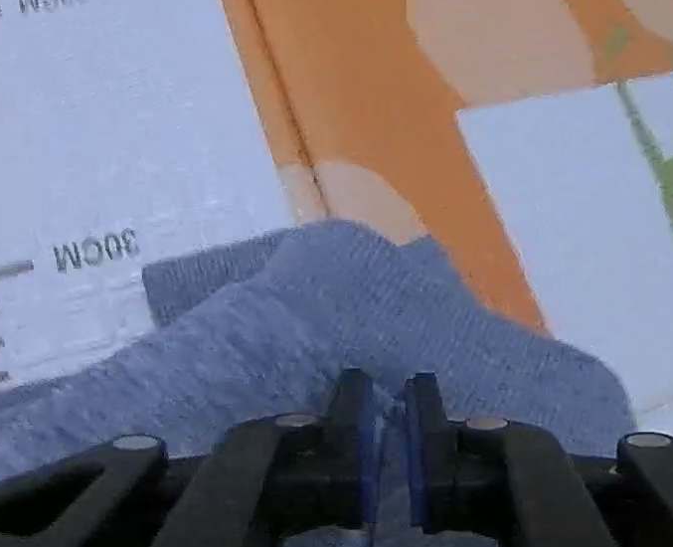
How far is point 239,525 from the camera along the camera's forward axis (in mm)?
73

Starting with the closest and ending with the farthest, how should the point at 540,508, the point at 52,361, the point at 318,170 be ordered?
the point at 540,508
the point at 52,361
the point at 318,170

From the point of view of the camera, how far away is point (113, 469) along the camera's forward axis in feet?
0.28

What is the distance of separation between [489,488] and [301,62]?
0.21 metres

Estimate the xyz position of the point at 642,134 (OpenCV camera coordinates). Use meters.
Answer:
(0.125, -0.055, 0.281)

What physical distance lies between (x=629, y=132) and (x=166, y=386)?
0.22m

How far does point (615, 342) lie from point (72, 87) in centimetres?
21.4

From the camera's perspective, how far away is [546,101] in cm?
27.9

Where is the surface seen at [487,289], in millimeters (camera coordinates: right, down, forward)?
(51, 6, 245)

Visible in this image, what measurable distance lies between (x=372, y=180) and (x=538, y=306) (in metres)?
0.07

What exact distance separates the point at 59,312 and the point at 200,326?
89 mm

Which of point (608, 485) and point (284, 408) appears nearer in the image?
point (608, 485)

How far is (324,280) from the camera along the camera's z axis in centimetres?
16.8

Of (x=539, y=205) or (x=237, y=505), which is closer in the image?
(x=237, y=505)

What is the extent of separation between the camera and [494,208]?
25.7 cm

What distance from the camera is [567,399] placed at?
0.559ft

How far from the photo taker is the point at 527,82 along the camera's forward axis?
0.924 feet

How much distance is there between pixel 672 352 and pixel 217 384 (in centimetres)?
17.5

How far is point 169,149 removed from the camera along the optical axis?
24.7 centimetres

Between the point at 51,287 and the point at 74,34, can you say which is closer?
the point at 51,287

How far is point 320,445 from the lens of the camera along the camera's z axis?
3.99 inches

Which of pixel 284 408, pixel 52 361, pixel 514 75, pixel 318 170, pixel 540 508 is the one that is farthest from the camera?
pixel 514 75

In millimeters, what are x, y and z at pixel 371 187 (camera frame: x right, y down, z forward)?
(12, -29, 253)
